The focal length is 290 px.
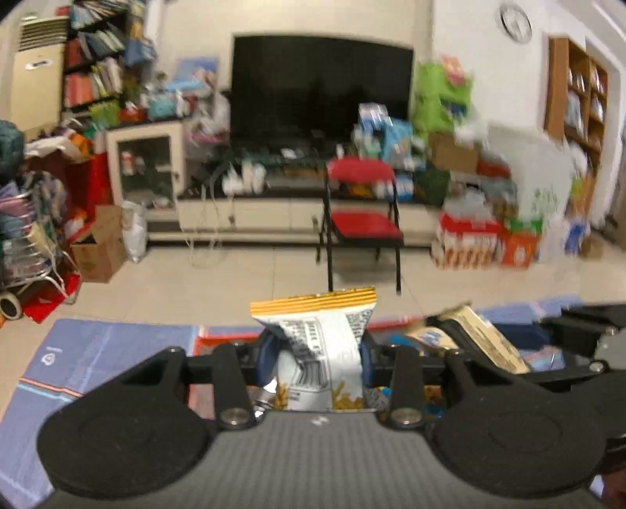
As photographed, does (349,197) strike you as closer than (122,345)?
No

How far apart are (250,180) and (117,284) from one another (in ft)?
2.701

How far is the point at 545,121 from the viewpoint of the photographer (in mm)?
1798

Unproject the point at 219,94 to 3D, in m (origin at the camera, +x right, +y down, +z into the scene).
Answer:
(-0.680, -1.078, 1.599)

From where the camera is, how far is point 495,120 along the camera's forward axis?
5.877 feet

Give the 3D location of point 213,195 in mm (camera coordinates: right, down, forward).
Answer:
(-542, -316, 1343)

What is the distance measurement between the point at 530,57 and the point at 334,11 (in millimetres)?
1666

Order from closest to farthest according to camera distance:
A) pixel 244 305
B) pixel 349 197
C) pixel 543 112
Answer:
pixel 244 305
pixel 349 197
pixel 543 112

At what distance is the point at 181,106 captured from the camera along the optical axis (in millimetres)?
1231

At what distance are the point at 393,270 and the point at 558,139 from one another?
1.997 metres

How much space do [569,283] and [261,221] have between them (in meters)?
1.981

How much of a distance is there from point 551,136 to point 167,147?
2.877 m

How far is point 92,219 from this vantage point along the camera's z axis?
1.259 m

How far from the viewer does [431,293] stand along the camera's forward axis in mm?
1273

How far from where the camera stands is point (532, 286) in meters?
1.368

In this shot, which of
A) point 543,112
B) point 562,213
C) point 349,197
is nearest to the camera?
point 349,197

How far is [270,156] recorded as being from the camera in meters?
1.413

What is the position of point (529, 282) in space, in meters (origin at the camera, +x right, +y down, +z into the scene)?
(1.214, 0.133, 1.402)

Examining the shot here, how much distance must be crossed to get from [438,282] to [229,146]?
130.4 centimetres

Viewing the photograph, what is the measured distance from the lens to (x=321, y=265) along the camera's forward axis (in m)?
1.406

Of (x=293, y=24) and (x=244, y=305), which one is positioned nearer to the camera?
(x=244, y=305)

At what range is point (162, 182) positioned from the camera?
1411 millimetres

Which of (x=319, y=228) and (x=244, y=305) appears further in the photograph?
(x=319, y=228)
